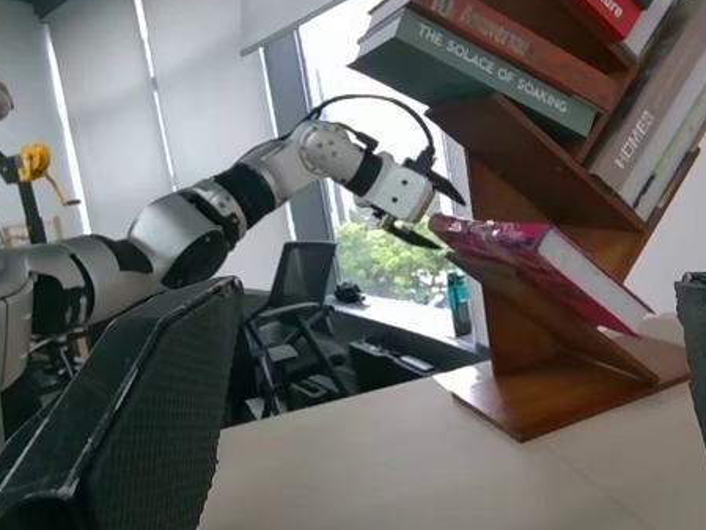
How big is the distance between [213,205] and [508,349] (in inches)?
15.02

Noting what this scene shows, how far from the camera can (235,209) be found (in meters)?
0.548

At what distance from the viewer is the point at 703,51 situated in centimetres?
55.9

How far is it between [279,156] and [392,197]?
12.0 cm

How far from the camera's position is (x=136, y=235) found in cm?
51.2

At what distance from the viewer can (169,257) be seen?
1.664ft

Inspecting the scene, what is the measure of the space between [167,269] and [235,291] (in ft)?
1.392

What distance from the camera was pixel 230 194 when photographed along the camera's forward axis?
55.3cm

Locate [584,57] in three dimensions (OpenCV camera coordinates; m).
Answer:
(0.214, -0.192, 0.549)

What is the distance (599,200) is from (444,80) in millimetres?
200

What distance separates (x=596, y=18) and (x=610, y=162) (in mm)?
132

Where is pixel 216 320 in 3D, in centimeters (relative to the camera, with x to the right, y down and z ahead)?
(-1.9, 0.8, 9.1)

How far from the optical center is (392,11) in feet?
1.579

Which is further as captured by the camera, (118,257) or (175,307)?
(118,257)

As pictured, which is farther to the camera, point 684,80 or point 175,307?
point 684,80

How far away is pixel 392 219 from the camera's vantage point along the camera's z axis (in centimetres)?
65.2

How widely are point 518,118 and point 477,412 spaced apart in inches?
11.90

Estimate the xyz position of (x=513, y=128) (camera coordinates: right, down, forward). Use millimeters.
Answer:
(140, -119, 526)

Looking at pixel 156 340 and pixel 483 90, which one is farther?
pixel 483 90

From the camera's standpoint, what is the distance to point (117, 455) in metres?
0.063

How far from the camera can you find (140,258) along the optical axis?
49.8 cm
